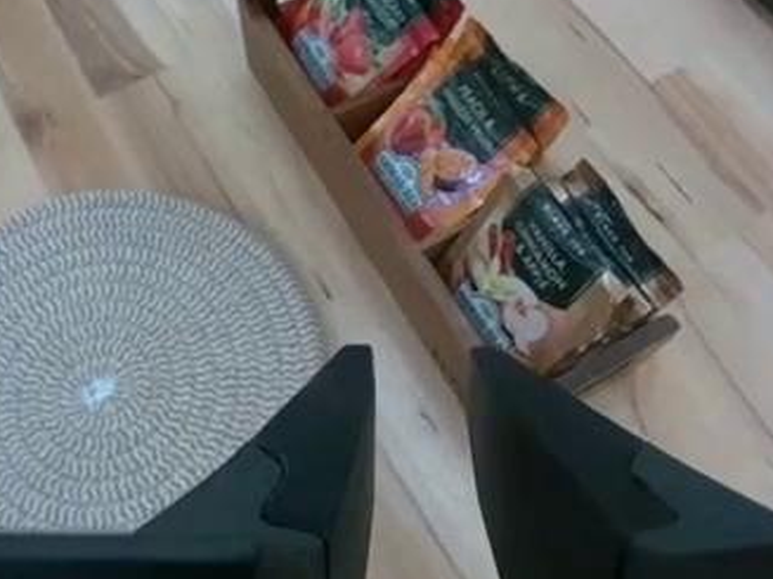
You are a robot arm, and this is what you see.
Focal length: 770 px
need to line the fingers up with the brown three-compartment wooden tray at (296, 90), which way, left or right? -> Pretty sure it's left.
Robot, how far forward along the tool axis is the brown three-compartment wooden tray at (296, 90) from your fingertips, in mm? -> Close to 265 millimetres.
